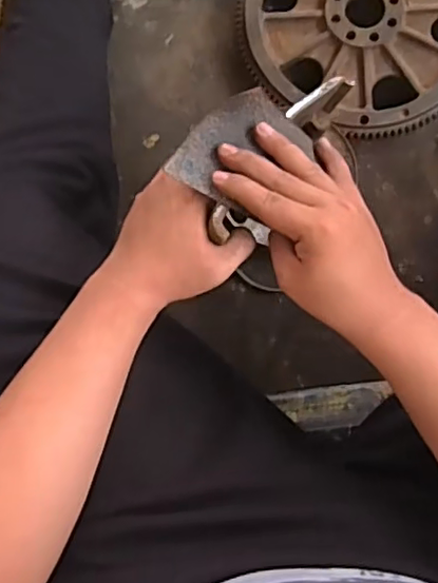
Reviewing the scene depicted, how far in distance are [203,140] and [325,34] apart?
0.383m

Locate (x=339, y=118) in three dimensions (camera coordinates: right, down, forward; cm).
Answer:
(15.0, -21.6, 75.8)

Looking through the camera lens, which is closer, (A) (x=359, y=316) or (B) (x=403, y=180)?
(A) (x=359, y=316)

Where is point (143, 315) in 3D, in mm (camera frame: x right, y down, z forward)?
(-56, 16, 475)

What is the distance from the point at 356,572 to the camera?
428mm

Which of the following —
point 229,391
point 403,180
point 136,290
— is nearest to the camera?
point 136,290

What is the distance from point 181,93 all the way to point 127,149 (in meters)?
0.102

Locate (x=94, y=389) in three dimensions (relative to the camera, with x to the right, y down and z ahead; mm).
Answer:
(-87, 67, 459)

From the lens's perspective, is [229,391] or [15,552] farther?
[229,391]

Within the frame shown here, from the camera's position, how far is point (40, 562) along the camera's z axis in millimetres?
439

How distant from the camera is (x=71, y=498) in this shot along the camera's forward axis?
0.453 meters

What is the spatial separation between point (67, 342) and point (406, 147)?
1.753 ft

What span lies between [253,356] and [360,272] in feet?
1.304

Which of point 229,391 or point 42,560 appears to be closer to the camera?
point 42,560

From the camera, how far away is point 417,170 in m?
0.792

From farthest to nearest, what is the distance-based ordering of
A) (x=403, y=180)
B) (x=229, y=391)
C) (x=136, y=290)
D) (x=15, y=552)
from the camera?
(x=403, y=180), (x=229, y=391), (x=136, y=290), (x=15, y=552)

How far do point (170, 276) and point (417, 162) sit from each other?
460 millimetres

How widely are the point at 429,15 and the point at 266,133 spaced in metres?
0.413

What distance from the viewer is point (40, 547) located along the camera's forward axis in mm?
437

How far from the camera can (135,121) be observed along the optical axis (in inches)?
32.24

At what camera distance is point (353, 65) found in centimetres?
75.6

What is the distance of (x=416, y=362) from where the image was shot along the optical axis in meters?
0.444

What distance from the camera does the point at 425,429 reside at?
455 millimetres
